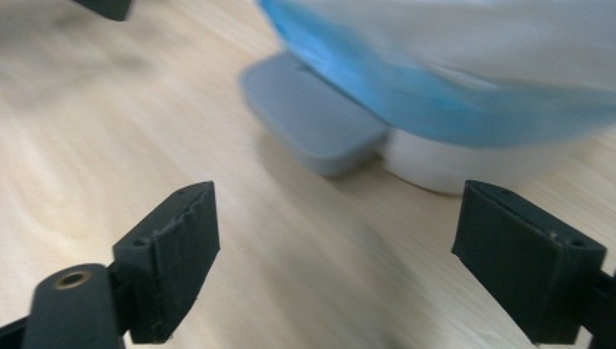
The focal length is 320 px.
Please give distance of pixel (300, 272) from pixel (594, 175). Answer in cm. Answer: The straight-line distance between pixel (300, 272) and pixel (594, 175) is 14.4 cm.
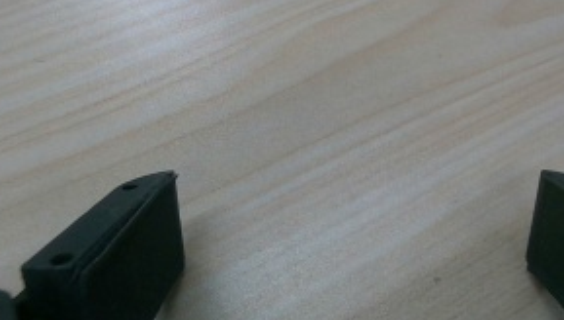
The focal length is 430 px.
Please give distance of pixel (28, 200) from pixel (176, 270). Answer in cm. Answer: The straight-line distance between pixel (28, 200) and pixel (176, 270) is 4.7 cm.
